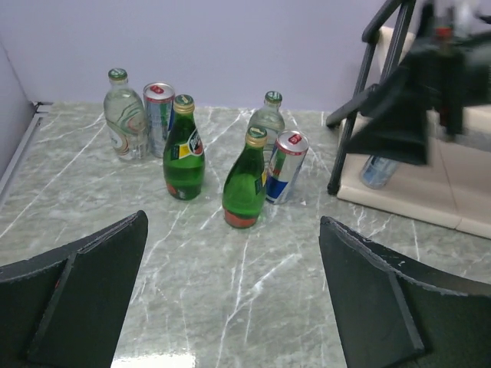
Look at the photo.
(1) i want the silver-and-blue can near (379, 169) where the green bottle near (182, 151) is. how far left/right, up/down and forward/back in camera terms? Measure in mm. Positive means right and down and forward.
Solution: [-332, -21, -93]
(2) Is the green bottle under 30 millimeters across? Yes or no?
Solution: no
